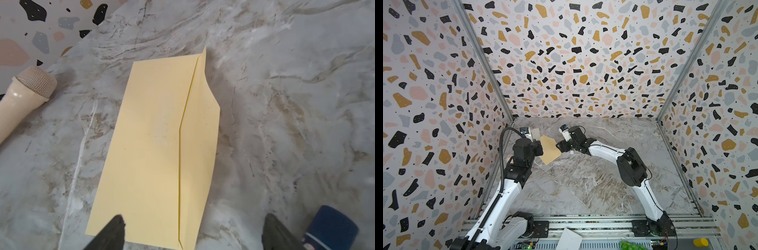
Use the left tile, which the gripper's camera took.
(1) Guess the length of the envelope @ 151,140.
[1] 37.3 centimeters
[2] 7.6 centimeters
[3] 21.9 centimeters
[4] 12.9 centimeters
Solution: [3]
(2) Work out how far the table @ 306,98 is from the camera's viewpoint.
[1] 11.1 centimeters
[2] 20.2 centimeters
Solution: [2]
